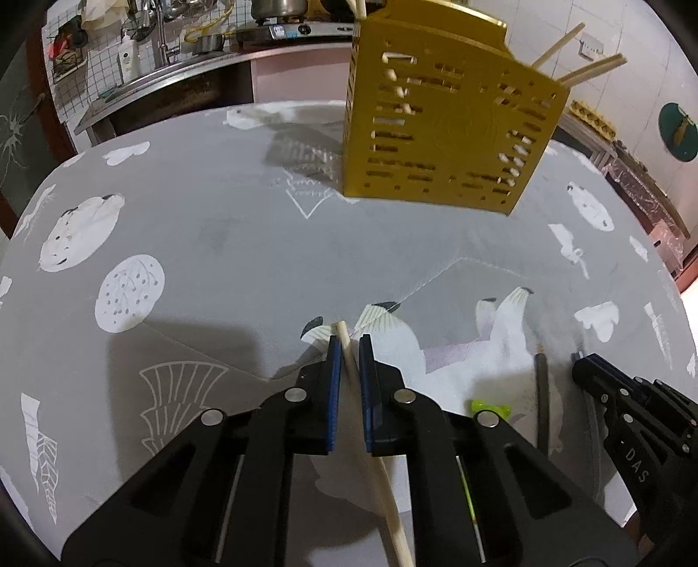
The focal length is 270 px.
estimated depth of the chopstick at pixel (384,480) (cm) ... 9.5
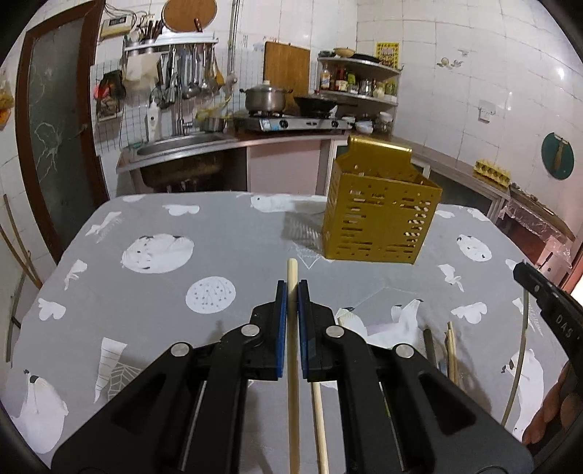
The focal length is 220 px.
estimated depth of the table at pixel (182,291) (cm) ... 24.7
